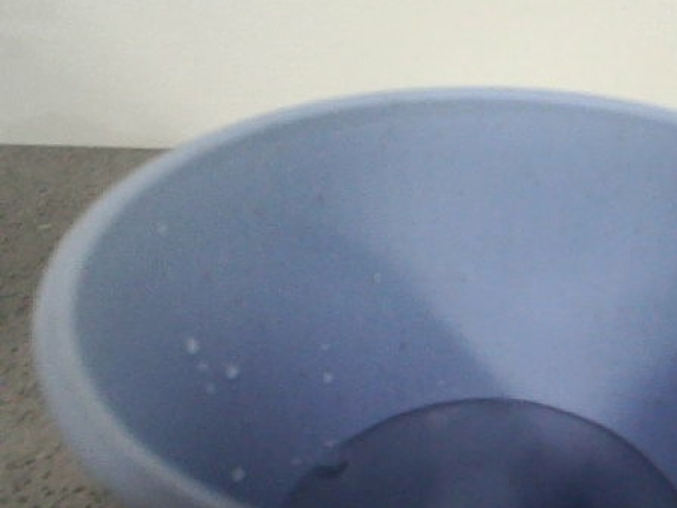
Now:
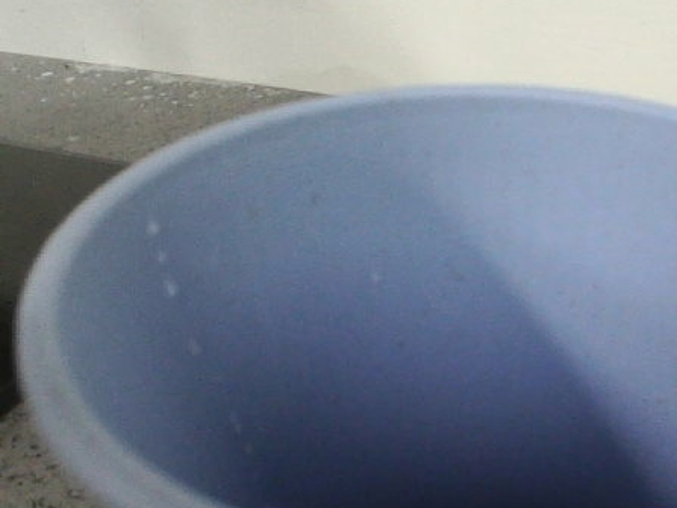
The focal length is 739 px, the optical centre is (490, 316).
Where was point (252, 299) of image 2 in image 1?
moved
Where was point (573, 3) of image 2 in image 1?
[305, 44]
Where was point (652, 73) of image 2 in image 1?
hidden
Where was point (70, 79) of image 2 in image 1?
out of view
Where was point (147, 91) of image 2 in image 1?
out of view
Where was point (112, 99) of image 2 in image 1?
out of view
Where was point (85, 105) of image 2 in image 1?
out of view
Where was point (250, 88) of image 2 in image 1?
out of view
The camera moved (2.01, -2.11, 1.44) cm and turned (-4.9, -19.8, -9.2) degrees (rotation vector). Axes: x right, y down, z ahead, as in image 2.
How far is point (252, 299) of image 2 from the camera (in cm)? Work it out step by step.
In image 1: it moved, so can't triangulate
Estimated depth ≈ 9.5 cm
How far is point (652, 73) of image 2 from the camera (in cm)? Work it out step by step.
In image 1: hidden, so can't triangulate
Estimated depth ≈ 30.9 cm
